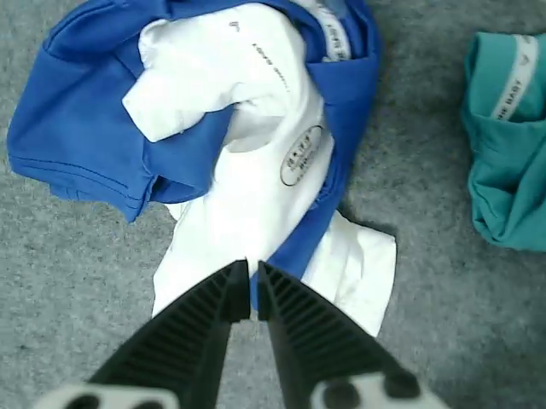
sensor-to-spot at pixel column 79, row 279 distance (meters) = 0.290
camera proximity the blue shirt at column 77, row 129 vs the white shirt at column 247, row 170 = white shirt
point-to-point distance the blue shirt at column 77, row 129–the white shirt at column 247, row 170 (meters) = 0.128
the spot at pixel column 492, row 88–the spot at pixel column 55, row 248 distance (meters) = 0.308
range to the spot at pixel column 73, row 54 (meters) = 0.193
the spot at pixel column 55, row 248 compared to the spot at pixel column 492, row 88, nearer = spot at pixel column 492, row 88
